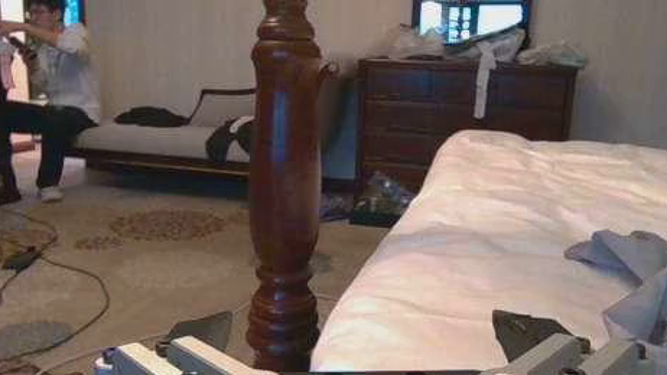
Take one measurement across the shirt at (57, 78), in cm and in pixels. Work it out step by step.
Real size ≈ 34.9 cm
Edge pixels: (34, 83), (93, 71)
Size in the image = √((93 - 34)² + (83 - 71)²) = 60 px
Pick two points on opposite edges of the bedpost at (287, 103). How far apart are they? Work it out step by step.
Real size ≈ 7.9 cm
Edge pixels: (256, 103), (317, 104)
Size in the image = √((317 - 256)² + (104 - 103)²) = 61 px
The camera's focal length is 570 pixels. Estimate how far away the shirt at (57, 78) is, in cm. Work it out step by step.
Depth = focal length · real size / size in the image = 570 · 34.9 / 60 = 331.6 cm
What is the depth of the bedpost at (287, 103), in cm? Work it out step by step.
Depth = focal length · real size / size in the image = 570 · 7.9 / 61 = 73.8 cm
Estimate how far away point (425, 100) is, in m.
3.174
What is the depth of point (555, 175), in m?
1.114
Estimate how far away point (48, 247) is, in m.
2.456
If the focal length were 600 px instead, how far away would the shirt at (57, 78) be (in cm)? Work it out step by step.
Depth = focal length · real size / size in the image = 600 · 34.9 / 60 = 349.0 cm
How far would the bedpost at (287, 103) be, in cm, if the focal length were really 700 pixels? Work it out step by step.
Depth = focal length · real size / size in the image = 700 · 7.9 / 61 = 90.7 cm
